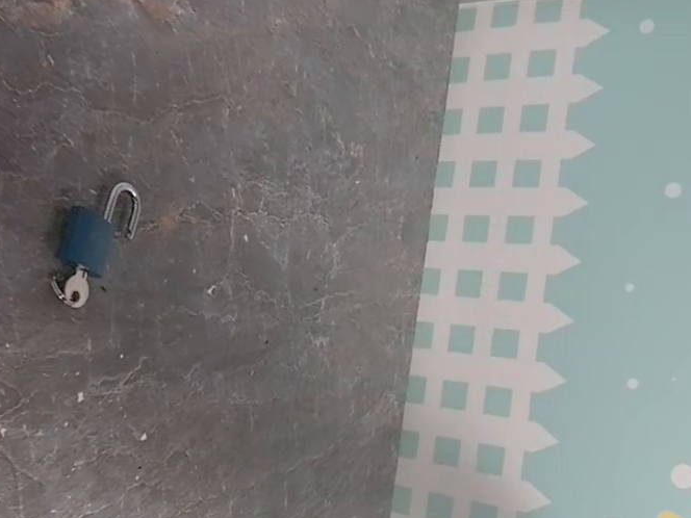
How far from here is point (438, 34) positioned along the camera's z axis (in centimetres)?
77.6

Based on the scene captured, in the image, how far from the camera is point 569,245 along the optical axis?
30.22 inches

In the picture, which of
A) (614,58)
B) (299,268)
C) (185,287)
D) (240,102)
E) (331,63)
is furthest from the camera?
(614,58)

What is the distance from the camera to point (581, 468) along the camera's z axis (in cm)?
70.5

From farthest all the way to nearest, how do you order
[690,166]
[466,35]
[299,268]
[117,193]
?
[466,35]
[690,166]
[299,268]
[117,193]

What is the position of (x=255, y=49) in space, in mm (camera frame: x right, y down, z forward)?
(-58, -121, 463)

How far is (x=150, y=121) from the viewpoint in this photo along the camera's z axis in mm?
377

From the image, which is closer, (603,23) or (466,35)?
(603,23)

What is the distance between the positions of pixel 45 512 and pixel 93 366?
0.226 ft

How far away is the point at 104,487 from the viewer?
0.347m

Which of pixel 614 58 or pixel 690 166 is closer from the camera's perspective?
pixel 690 166

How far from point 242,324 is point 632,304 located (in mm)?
450

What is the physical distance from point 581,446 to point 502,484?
0.091m

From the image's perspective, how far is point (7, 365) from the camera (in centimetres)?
29.7

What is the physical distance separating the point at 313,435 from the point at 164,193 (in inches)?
9.82

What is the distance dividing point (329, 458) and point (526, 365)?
27.5 centimetres

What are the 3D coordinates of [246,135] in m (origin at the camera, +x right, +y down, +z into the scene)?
(-0.063, -0.070, 0.457)

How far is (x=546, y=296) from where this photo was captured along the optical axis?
2.508 feet

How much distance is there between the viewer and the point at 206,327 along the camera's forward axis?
0.425 metres

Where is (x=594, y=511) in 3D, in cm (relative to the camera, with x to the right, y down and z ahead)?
(25.4, 24.2, 68.9)

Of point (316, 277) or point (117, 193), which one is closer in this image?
point (117, 193)

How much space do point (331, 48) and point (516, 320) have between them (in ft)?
1.186

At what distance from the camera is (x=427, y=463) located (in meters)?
0.773
